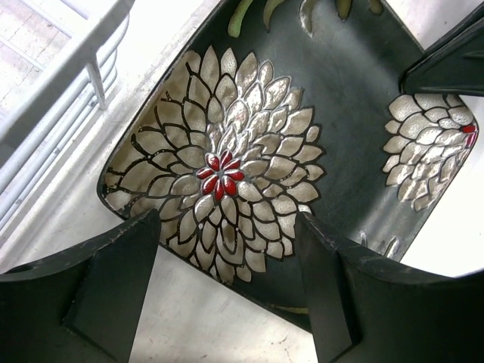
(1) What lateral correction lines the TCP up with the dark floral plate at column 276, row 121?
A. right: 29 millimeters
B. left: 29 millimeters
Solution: A.
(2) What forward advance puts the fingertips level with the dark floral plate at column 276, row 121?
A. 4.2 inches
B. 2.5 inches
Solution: B.
